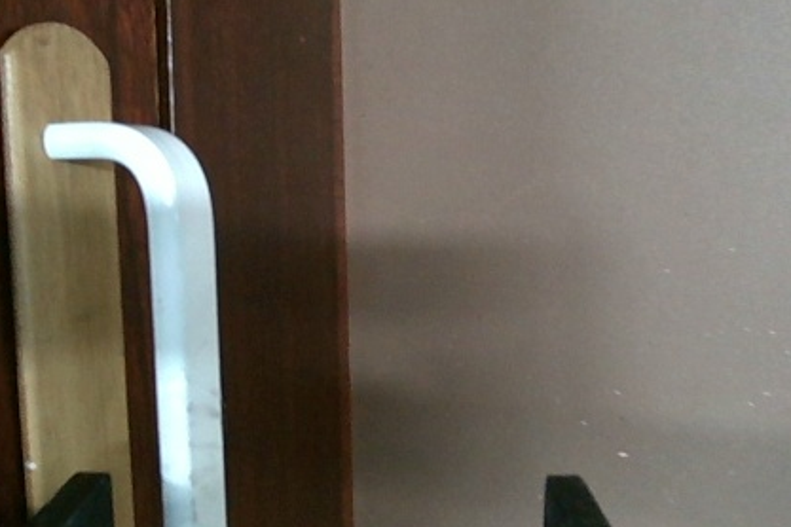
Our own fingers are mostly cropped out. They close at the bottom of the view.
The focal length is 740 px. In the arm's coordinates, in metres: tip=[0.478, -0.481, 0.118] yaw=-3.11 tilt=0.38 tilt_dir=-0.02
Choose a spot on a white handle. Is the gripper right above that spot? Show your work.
White handle: pixel (164, 165)
Where the gripper would land: (472, 373)
Offset right in the picture ≈ -0.019 m
Offset up in the picture ≈ 0.077 m
Picture right, in the arm's axes = (cos(yaw), sin(yaw)) = (cos(-3.11), sin(-3.11)) = (-1.000, -0.032)
Picture up, in the arm's axes = (-sin(yaw), cos(yaw)) = (0.032, -1.000)
Move = offset right · picture right + offset up · picture up = -0.019 · (-1.000, -0.032) + 0.077 · (0.032, -1.000) = (0.021, -0.076) m
Goal = tip + move = (0.478, -0.481) + (0.021, -0.076) = (0.499, -0.557) m
Distance to move = √(0.021² + (-0.076)²) = 0.079 m
Lined up (within 0.02 m)? 0.079 ≥ 0.02, so no
